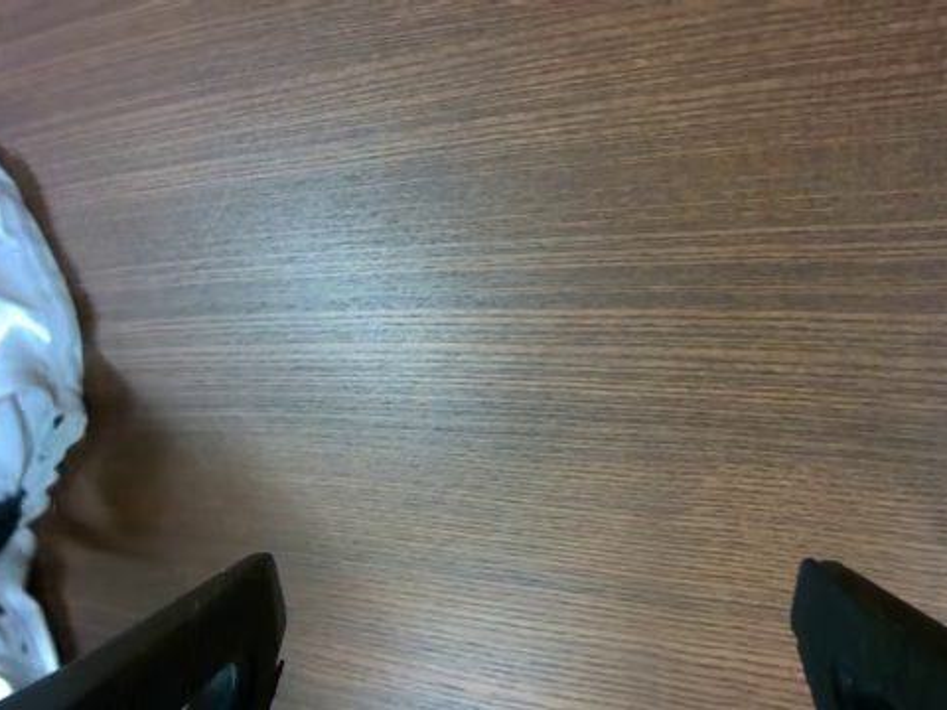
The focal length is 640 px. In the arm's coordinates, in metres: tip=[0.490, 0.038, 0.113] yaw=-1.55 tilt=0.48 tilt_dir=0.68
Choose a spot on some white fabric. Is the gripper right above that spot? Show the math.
White fabric: at (2, 332)
Spot straight below the gripper: (665, 440)
Error right in the picture ≈ -0.306 m
Error up in the picture ≈ 0.030 m
Picture right, in the arm's axes = (cos(yaw), sin(yaw)) = (cos(-1.55), sin(-1.55)) = (0.021, -1.000)
Picture up, in the arm's axes = (-sin(yaw), cos(yaw)) = (1.000, 0.021)
Move = error right × picture right + error up × picture up = -0.306 × (0.021, -1.000) + 0.030 × (1.000, 0.021) = (0.024, 0.307) m
Goal = tip + move = (0.490, 0.038) + (0.024, 0.307) = (0.514, 0.345) m
Distance to move = √(0.024² + 0.307²) = 0.308 m
Lined up (within 0.02 m)? 0.308 ≥ 0.02, so no
